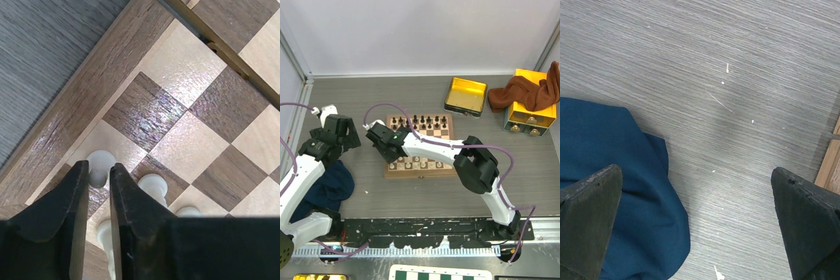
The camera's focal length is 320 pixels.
Say which is nearer to the lens: the surface at (139, 57) or the surface at (198, 210). the surface at (139, 57)
Say the depth of the cream pawn at pixel (101, 159). about 15.6 cm
farther from camera: the surface at (27, 90) or the surface at (121, 36)? the surface at (27, 90)
Depth of the surface at (159, 148) from the viewer? about 16.4 cm
How far into the scene is the surface at (80, 31), counting from the camera? about 16.2 cm
